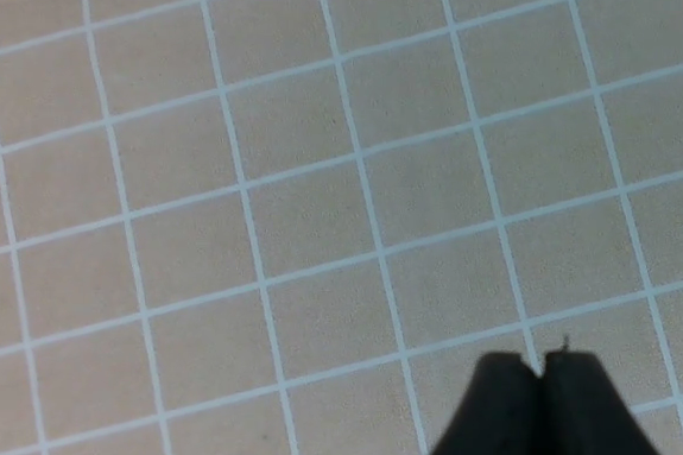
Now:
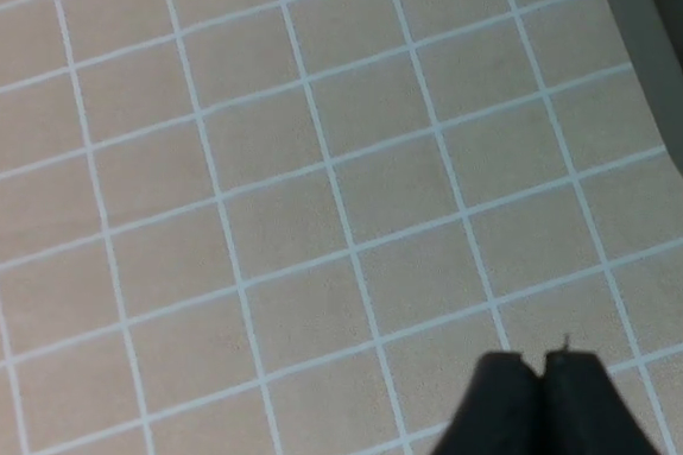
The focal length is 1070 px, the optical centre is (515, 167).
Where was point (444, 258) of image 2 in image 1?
[548, 40]
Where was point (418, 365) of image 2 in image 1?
[516, 148]
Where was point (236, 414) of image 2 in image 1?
[332, 186]
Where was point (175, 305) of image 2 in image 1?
[270, 75]
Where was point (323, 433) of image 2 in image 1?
[418, 210]
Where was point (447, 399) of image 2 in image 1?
[544, 184]
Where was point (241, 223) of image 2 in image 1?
out of view
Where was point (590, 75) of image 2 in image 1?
out of view
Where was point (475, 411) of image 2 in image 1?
on the gripper
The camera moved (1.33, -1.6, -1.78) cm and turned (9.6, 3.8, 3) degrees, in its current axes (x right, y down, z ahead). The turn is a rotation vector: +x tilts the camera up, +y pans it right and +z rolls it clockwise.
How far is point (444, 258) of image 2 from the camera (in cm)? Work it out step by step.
Match in image 1: (548, 40)
Lens distortion: small
With the camera's turn undone = (548, 40) rotated by (-9.6, -3.8, -3) degrees = (475, 220)
Disparity in y = 220 - 258 = -38 px
Pixels from centre = 220 - 167 = 53 px
Depth = (focal length * move down - pixels from centre * move ahead) / disparity = (1070 * (-1.6) - 53 * (-1.78)) / (-38) = (-1712 - (-94.34)) / (-38) = -1617.66 / (-38) = 42.6 cm
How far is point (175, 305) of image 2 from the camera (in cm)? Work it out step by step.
Match in image 1: (270, 75)
Lens distortion: small
With the camera's turn undone = (270, 75) rotated by (-9.6, -3.8, -3) degrees = (194, 270)
Disparity in y = 270 - 305 = -35 px
Pixels from centre = 270 - 167 = 103 px
Depth = (focal length * move down - pixels from centre * move ahead) / disparity = (1070 * (-1.6) - 103 * (-1.78)) / (-35) = (-1712 - (-183.34)) / (-35) = -1528.66 / (-35) = 43.7 cm
